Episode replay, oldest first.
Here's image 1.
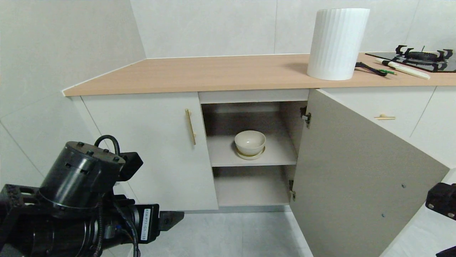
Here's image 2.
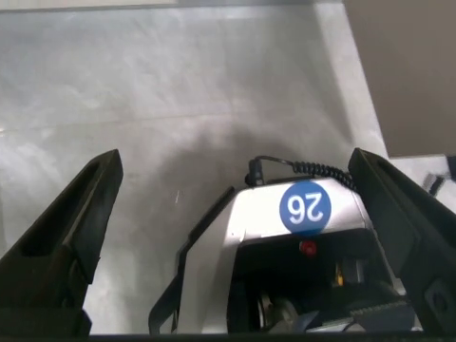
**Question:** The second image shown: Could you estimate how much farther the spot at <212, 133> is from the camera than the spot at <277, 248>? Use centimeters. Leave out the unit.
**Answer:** 21.7

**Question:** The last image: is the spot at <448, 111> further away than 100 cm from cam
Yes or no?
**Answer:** no

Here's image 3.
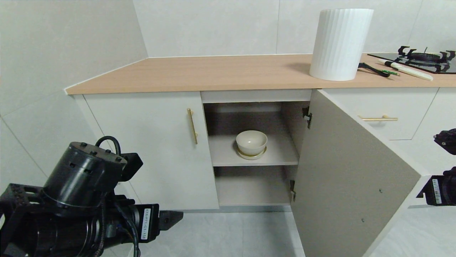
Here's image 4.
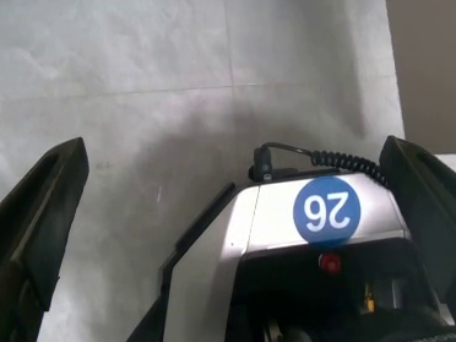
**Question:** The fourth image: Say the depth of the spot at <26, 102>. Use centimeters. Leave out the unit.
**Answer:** 69.3

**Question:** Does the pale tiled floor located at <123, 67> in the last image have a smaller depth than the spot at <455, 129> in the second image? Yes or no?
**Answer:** no

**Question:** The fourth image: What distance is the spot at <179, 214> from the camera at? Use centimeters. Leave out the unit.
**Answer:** 74.9

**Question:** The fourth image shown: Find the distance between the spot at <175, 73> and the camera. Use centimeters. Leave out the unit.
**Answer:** 74.0

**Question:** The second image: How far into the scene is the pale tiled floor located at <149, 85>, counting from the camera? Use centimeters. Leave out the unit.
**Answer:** 73.1

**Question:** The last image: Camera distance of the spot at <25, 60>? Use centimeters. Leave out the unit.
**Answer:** 68.8

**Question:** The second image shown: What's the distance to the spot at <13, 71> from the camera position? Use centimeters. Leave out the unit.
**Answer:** 67.5

